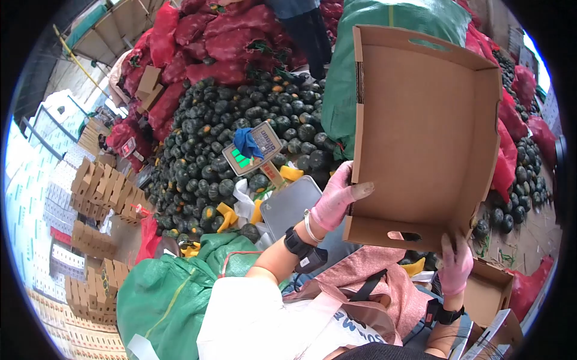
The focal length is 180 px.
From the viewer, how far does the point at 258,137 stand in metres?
0.73

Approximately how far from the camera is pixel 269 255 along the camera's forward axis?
35.0cm

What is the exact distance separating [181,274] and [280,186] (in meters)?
0.65

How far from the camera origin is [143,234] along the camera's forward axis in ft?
3.75

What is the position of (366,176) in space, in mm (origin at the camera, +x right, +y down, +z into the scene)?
(151, -11, 318)

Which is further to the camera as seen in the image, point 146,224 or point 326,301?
point 146,224

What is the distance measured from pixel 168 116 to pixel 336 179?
195.9cm

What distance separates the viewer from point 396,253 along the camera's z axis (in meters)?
0.39

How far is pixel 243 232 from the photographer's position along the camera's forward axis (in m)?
0.89

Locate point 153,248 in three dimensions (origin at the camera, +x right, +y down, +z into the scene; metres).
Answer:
(-0.978, 0.493, 1.050)

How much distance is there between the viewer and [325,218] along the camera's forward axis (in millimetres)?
298

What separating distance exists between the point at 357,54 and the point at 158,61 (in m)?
2.05

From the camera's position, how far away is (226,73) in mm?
1166

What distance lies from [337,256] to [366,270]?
8.7 centimetres

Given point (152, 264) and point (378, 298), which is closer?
point (378, 298)

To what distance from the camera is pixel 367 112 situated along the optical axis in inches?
10.63

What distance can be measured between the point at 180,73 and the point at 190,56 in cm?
20.5

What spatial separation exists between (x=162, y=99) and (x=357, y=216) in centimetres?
207.7

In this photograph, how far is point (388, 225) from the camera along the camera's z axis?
12.55 inches

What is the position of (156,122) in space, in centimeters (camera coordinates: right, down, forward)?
(-129.4, -60.8, 144.9)

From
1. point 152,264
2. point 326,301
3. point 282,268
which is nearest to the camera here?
point 326,301

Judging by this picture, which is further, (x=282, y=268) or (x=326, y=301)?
(x=282, y=268)

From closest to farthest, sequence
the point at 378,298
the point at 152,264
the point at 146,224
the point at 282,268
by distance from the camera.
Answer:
the point at 282,268 < the point at 378,298 < the point at 152,264 < the point at 146,224
